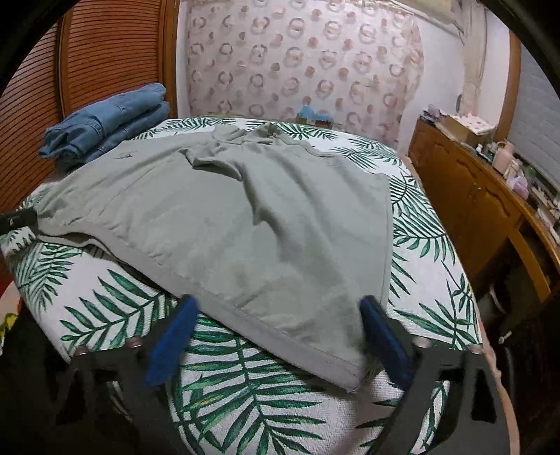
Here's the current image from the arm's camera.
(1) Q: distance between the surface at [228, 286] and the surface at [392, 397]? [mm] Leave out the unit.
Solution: 126
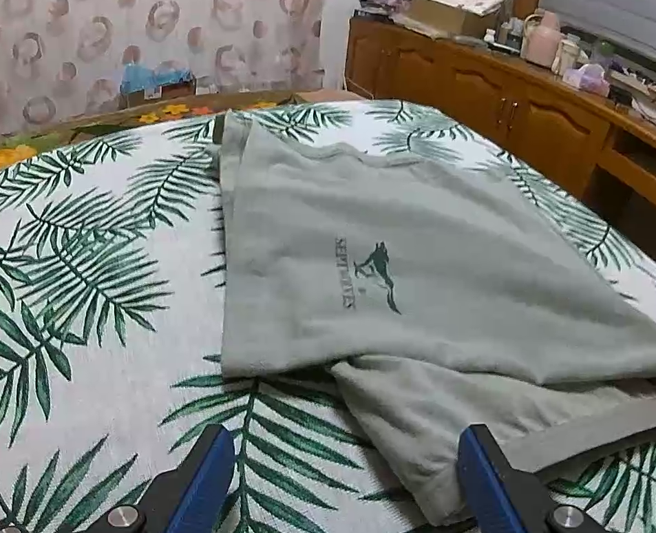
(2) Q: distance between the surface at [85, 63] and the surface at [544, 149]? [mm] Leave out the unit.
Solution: 1857
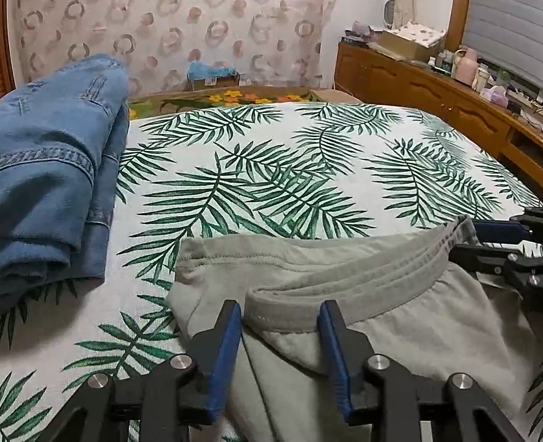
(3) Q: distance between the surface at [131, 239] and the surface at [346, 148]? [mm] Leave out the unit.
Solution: 225
